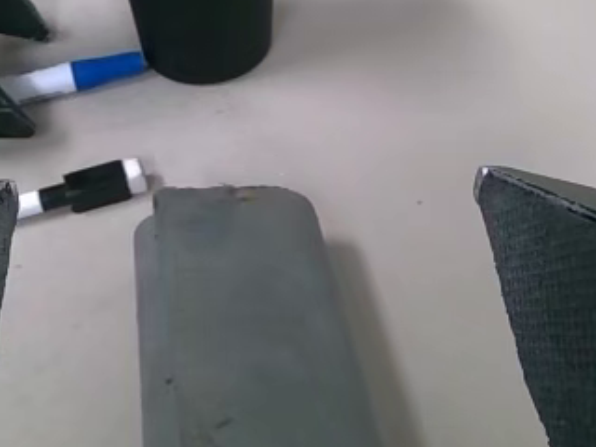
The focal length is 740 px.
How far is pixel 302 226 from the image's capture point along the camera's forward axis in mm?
222

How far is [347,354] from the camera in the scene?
0.642 ft

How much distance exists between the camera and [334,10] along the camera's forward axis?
341 millimetres

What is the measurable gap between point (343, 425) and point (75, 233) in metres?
0.128

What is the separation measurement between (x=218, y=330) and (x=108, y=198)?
0.091m

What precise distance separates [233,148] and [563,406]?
212 mm

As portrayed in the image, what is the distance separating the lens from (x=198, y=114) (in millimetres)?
300

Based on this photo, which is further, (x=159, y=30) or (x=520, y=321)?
(x=159, y=30)

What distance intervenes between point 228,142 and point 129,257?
0.212ft

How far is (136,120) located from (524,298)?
22.6 cm

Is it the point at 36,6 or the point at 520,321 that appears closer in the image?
the point at 520,321

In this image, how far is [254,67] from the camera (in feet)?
1.041

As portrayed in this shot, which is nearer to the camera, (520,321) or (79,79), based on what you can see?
(520,321)

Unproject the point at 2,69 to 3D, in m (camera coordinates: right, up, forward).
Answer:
(-0.138, 0.072, 0.323)

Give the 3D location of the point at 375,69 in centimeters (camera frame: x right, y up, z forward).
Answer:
(3.2, 6.5, 31.3)

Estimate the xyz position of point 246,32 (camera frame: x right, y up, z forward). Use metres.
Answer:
(-0.021, 0.079, 0.300)

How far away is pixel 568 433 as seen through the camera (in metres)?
0.088

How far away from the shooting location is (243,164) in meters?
0.281

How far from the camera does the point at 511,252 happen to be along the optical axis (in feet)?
0.335

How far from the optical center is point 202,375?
0.189m
